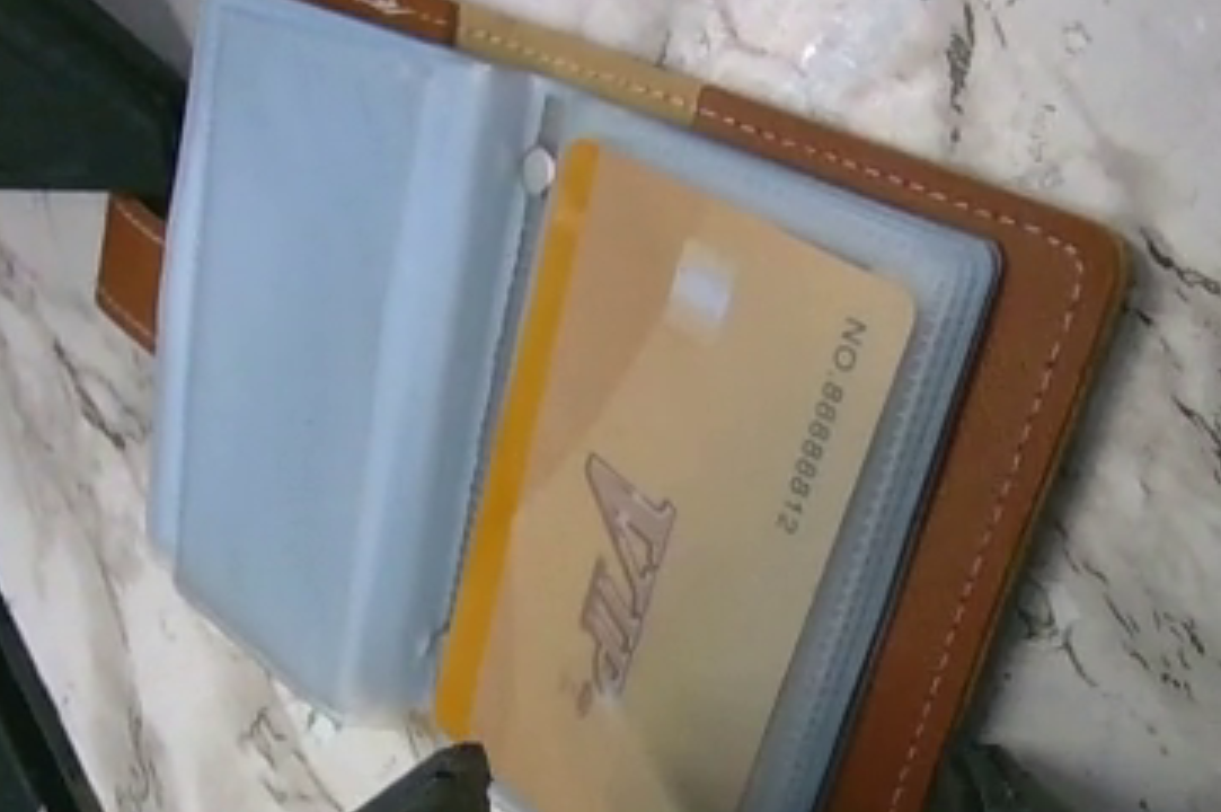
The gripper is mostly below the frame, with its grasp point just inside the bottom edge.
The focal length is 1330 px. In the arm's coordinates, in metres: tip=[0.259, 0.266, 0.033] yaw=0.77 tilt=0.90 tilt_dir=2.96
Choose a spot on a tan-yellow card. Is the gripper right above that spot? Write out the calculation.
Tan-yellow card: at (705, 363)
Going straight down, the gripper lands at: (768, 756)
Error right in the image ~ -0.007 m
Error up in the image ~ 0.046 m
Image right, in the arm's axes = (cos(yaw), sin(yaw)) = (cos(0.77), sin(0.77)) = (0.718, 0.696)
Image up, in the arm's axes = (-sin(yaw), cos(yaw)) = (-0.696, 0.718)
Move = error right * image right + error up * image up = -0.007 * (0.718, 0.696) + 0.046 * (-0.696, 0.718) = (-0.037, 0.028) m
Target = tip + move = (0.259, 0.266) + (-0.037, 0.028) = (0.222, 0.294) m
Length of the move = sqrt((-0.037)**2 + 0.028**2) = 0.046 m
Lined up (within 0.02 m)? 0.046 >= 0.02, so no
